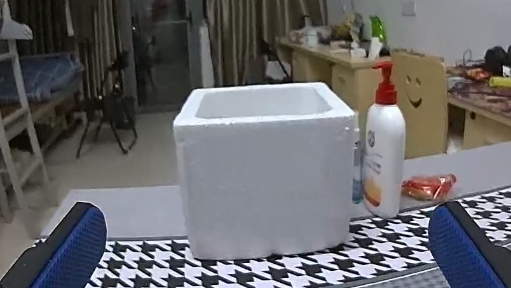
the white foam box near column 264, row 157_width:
17.4 cm.
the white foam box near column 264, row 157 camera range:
37.6 cm.
